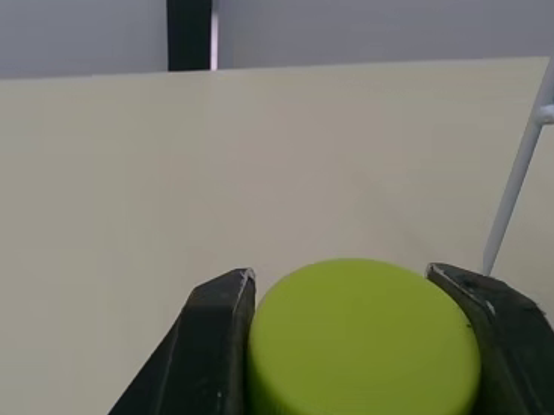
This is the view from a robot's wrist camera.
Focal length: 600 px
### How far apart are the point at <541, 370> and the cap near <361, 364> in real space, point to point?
Roughly 2.1 centimetres

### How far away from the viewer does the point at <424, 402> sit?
Roughly 6.8 centimetres

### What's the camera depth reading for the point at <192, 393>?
Roughly 6.3 centimetres

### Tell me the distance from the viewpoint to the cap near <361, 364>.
Roughly 7.2 centimetres

